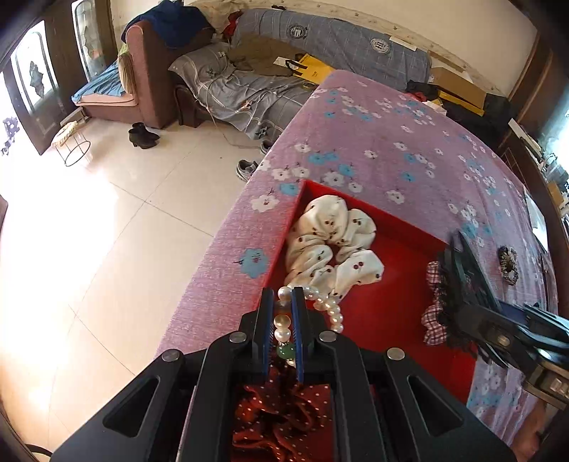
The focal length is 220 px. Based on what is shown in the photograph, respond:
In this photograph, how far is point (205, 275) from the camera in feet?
0.588

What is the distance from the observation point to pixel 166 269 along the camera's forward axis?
933 mm

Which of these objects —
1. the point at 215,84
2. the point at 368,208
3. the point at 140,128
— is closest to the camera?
the point at 368,208

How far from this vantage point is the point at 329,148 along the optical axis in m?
0.274

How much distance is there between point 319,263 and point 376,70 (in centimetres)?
152.8

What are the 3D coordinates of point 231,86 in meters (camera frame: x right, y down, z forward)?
(-0.298, -0.865, 1.012)

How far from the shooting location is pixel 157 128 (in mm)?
1367

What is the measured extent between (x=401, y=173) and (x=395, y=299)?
19.3 cm

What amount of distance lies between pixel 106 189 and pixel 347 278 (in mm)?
1608

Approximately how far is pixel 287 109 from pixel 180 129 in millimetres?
910

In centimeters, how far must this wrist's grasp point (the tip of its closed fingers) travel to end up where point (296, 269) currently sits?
3.6

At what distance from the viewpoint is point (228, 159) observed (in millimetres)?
1286

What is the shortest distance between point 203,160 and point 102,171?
852mm

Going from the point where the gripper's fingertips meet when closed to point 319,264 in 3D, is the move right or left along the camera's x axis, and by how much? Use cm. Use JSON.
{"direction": "right", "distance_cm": 2.7}

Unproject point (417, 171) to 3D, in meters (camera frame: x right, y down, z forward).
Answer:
(0.214, -0.106, 0.290)

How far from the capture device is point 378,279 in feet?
0.509

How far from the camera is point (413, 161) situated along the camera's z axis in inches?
11.79

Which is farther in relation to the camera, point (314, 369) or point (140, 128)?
point (140, 128)

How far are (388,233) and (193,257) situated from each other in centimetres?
94.7

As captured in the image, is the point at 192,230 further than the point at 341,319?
Yes

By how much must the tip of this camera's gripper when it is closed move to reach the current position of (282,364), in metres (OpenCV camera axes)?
(0.000, 0.052, 0.001)

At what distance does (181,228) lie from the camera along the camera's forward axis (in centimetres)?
103.9

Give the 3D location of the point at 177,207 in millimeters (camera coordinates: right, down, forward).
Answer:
(-580, -166, 1093)

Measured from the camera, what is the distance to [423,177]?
28.5cm

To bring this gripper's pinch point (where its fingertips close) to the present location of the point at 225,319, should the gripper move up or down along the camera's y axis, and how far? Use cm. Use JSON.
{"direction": "down", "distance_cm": 3.1}

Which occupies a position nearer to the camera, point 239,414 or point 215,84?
point 239,414

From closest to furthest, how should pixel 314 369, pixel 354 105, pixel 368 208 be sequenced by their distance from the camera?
pixel 314 369 < pixel 368 208 < pixel 354 105
